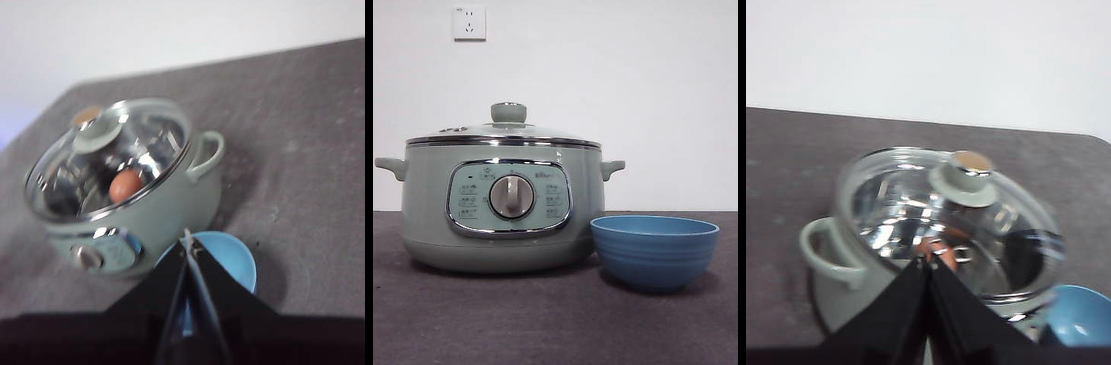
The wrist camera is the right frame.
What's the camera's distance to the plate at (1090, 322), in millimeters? Roughly 500 mm.
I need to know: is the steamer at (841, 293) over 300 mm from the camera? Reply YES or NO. YES
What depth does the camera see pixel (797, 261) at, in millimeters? I'd say 493 mm.
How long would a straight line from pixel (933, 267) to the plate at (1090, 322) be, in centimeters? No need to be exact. About 45 cm.
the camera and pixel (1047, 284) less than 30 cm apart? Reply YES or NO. NO
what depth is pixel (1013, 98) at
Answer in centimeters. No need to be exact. Somewhere near 104 cm.
